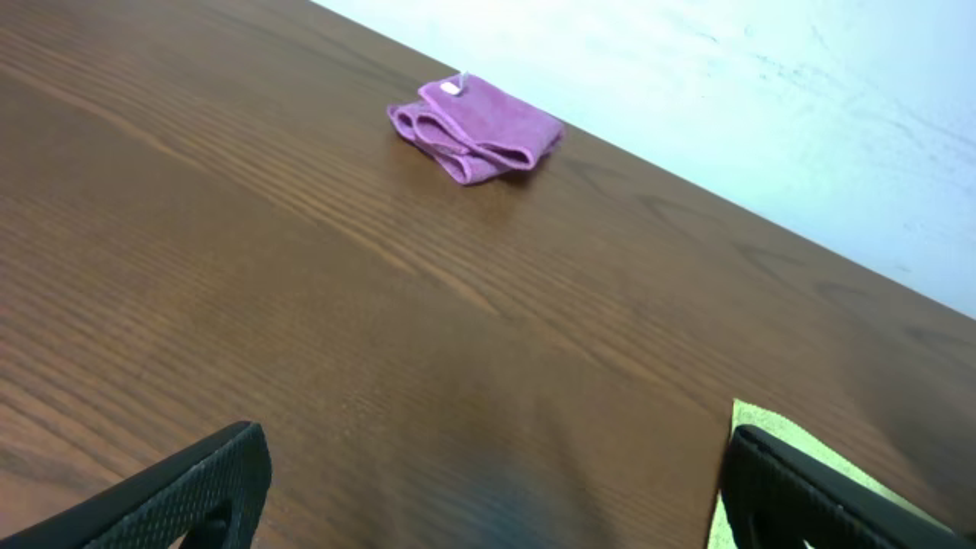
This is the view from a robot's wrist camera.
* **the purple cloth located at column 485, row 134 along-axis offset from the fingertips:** 14.4 inches
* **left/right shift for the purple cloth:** left by 0.2 inches
